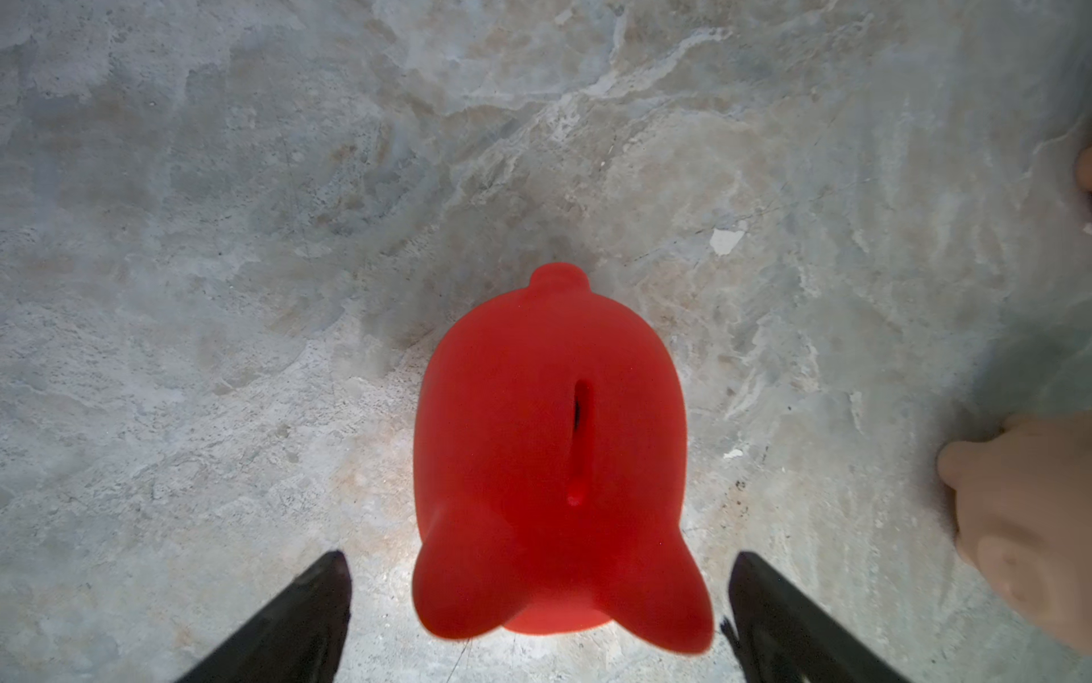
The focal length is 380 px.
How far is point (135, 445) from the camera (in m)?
0.18
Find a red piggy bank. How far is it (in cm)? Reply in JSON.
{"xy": [551, 435], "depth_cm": 10.8}
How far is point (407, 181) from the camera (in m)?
0.20
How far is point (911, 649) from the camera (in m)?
0.23
